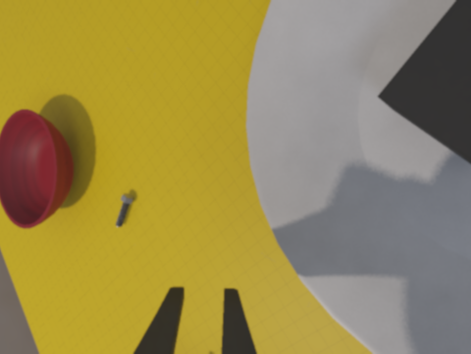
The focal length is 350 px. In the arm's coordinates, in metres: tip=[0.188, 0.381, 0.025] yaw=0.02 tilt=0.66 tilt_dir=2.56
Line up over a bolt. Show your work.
Bolt: at (124, 207)
Spot straight below the gripper: (262, 264)
Gap right in the picture ≈ -0.107 m
Gap up in the picture ≈ 0.022 m
Picture right, in the arm's axes = (cos(yaw), sin(yaw)) = (cos(0.02), sin(0.02)) = (1.000, 0.020)
Picture up, in the arm's axes = (-sin(yaw), cos(yaw)) = (-0.020, 1.000)
Move = gap right · picture right + gap up · picture up = -0.107 · (1.000, 0.020) + 0.022 · (-0.020, 1.000) = (-0.107, 0.020) m
Goal = tip + move = (0.188, 0.381) + (-0.107, 0.020) = (0.081, 0.401) m
Distance to move = √((-0.107)² + 0.020²) = 0.109 m
Already lined up (within 0.02 m)? 0.109 ≥ 0.02, so no
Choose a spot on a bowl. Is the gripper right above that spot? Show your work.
Bowl: at (31, 168)
Spot straight below the gripper: (262, 264)
Gap right in the picture ≈ -0.224 m
Gap up in the picture ≈ 0.046 m
Picture right, in the arm's axes = (cos(yaw), sin(yaw)) = (cos(0.02), sin(0.02)) = (1.000, 0.020)
Picture up, in the arm's axes = (-sin(yaw), cos(yaw)) = (-0.020, 1.000)
Move = gap right · picture right + gap up · picture up = -0.224 · (1.000, 0.020) + 0.046 · (-0.020, 1.000) = (-0.225, 0.042) m
Goal = tip + move = (0.188, 0.381) + (-0.225, 0.042) = (-0.037, 0.423) m
Distance to move = √((-0.225)² + 0.042²) = 0.229 m
Lined up (within 0.02 m)? 0.229 ≥ 0.02, so no
